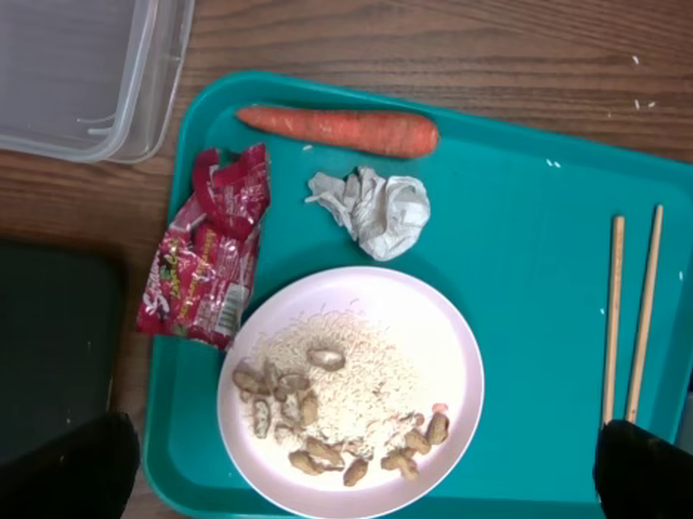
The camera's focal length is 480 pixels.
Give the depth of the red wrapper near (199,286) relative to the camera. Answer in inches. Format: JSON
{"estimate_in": 11.9}
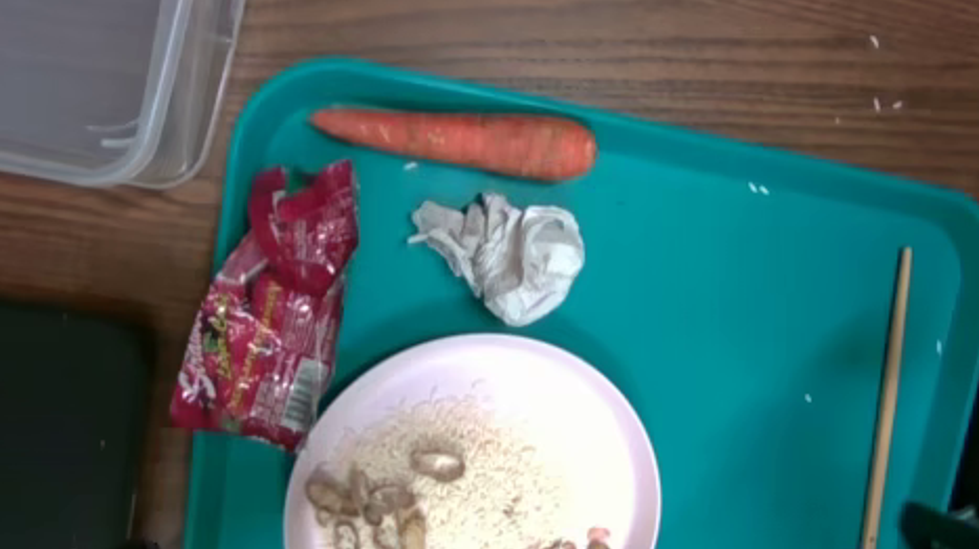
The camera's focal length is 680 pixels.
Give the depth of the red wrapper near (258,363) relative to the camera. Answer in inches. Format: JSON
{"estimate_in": 11.9}
